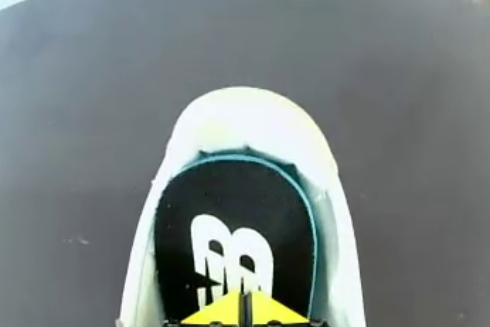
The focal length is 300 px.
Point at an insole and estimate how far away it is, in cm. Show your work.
Pixel: (235, 227)
Opposite edges: (154, 238), (314, 233)
Apparent size = √((314 - 154)² + (238 - 233)²) = 160 px
Physical size ≈ 5.6 cm
Depth = focal length × physical size / apparent size = 300 × 5.6 / 160 = 10.5 cm
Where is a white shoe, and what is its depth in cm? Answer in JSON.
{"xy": [235, 119], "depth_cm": 8.8}
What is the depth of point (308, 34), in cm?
25.0
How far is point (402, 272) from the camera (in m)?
0.174
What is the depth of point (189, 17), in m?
0.263
